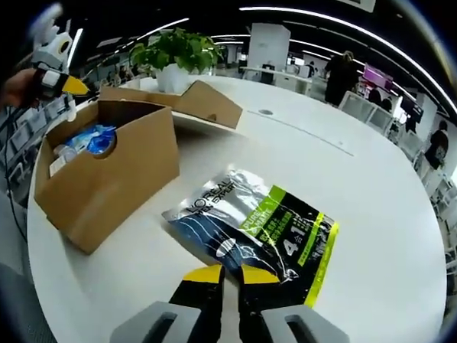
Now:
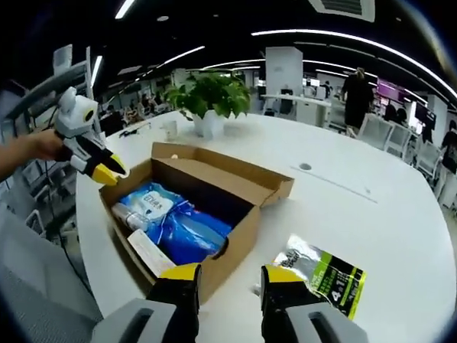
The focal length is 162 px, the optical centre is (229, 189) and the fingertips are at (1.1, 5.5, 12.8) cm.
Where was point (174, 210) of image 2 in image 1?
[98, 136]
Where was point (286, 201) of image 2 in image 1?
[233, 135]
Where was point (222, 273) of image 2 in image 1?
[124, 196]
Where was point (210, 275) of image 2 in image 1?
[91, 180]
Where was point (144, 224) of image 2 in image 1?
[69, 153]
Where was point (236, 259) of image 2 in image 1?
[149, 185]
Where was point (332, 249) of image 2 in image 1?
[287, 187]
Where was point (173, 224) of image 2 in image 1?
[89, 144]
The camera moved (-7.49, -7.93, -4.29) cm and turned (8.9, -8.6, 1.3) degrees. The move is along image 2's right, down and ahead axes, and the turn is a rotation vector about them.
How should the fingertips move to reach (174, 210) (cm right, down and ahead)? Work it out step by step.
Same point in image 1: (98, 136)
Lens distortion: too large to triangulate
Depth ≈ 25.3 cm
Right of the camera ≈ -9.1 cm
Down from the camera ≈ 3.4 cm
Offset = (right, down, depth) − fingertips = (-9.1, 3.4, 25.3) − (1.1, 5.5, 12.8) = (-10.2, -2.1, 12.5) cm
Would closing now pinch that exact spot? no
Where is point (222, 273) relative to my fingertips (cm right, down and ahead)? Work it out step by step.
Same point in image 1: (124, 196)
Lens distortion: too large to triangulate
Depth ≈ 18.5 cm
Right of the camera ≈ -0.9 cm
Down from the camera ≈ 10.6 cm
Offset = (right, down, depth) − fingertips = (-0.9, 10.6, 18.5) − (1.1, 5.5, 12.8) = (-2.0, 5.1, 5.7) cm
Would closing now pinch that exact spot? no
